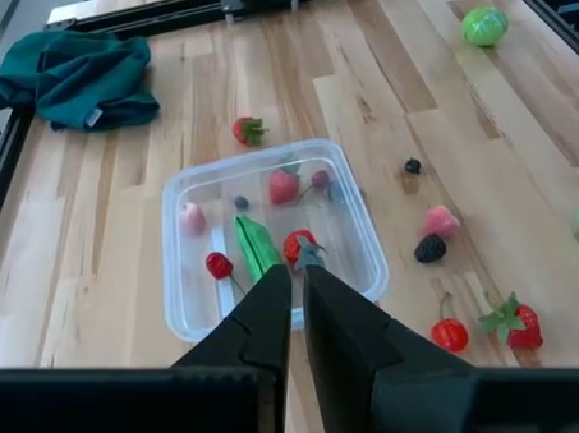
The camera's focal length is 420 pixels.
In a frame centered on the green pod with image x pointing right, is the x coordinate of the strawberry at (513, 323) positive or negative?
positive
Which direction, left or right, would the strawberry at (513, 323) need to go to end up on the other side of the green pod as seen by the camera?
left
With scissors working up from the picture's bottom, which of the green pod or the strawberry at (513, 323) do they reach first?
the strawberry
